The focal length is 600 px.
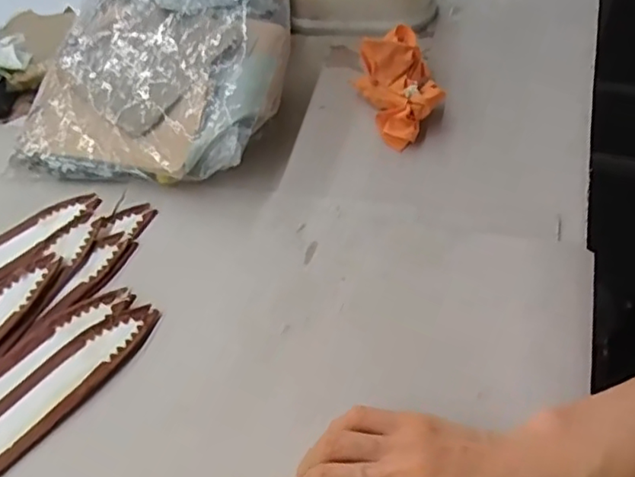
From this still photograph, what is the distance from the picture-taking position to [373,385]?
36.0 cm

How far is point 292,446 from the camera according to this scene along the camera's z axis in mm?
344

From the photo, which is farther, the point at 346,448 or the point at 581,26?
the point at 581,26

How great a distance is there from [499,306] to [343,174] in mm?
167

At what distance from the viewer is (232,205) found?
0.478 meters

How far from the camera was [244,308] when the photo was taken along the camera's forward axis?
0.413 metres

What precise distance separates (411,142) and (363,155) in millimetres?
41

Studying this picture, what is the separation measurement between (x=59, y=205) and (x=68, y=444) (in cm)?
20.7

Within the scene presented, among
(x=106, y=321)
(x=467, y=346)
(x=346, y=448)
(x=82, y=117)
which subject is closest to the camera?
(x=346, y=448)

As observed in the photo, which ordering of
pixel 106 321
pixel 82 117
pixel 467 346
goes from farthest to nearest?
pixel 82 117
pixel 106 321
pixel 467 346

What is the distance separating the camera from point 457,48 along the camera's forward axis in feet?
1.920

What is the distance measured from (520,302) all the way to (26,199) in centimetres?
39.6

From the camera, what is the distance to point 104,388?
1.259ft

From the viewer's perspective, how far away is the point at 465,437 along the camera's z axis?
29.8 cm

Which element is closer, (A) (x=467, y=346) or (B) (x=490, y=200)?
(A) (x=467, y=346)

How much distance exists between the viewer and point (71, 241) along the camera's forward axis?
454 millimetres

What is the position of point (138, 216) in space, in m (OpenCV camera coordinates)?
(-0.137, -0.017, 0.475)

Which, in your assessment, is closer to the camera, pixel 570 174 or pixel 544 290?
pixel 544 290

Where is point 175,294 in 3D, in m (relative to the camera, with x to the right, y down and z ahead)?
(-0.099, 0.039, 0.431)

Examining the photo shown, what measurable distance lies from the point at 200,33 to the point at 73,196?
0.172 meters

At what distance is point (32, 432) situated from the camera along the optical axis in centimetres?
37.1

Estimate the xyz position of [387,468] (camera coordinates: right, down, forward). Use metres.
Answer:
(0.033, 0.108, 0.279)

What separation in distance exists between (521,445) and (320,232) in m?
0.206
